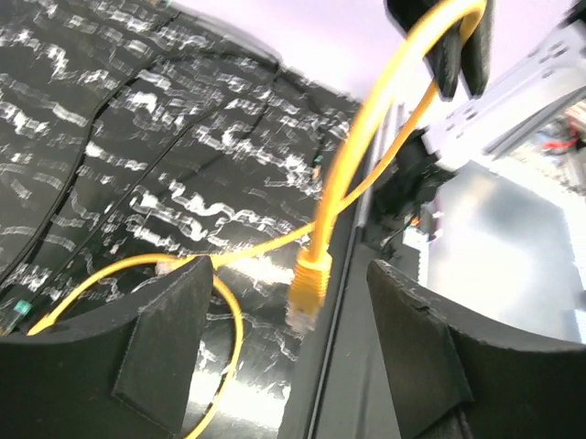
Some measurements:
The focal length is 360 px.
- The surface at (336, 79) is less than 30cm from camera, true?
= no
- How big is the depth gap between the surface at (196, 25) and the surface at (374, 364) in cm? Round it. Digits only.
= 23
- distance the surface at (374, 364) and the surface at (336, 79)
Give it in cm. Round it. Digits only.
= 59
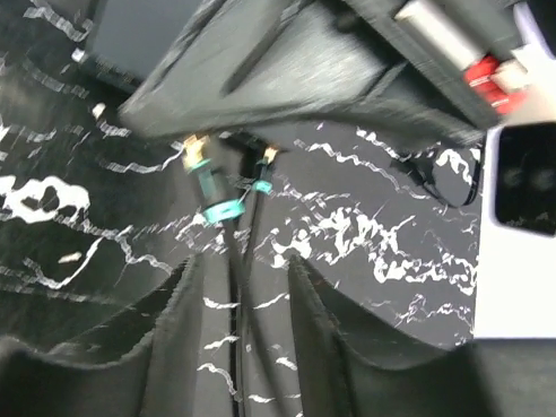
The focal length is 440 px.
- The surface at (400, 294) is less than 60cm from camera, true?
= yes
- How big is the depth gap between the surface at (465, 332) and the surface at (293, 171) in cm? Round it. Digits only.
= 18
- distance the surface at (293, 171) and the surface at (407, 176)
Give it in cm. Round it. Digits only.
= 17
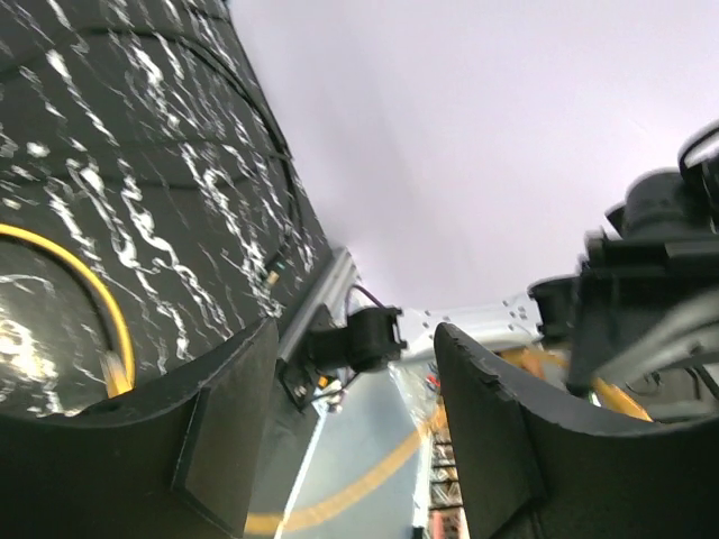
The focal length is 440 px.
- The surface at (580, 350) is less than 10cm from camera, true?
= no
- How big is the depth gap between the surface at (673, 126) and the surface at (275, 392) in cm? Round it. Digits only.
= 14
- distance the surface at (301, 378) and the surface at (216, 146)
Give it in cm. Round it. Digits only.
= 34
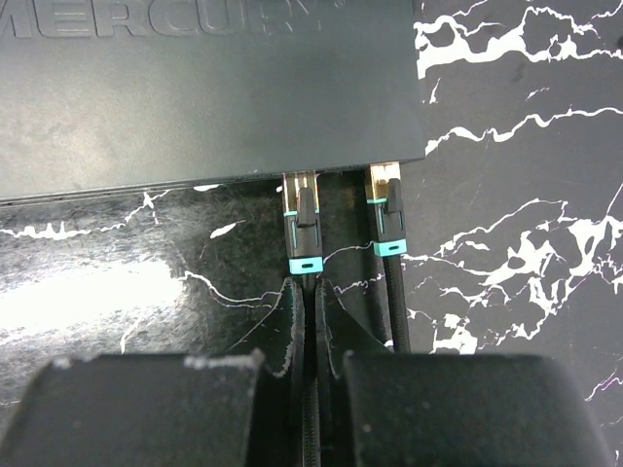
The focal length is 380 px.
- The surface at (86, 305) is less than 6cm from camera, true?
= no
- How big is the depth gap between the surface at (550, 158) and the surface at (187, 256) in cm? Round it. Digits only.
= 3
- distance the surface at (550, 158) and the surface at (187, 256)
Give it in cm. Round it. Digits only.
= 17
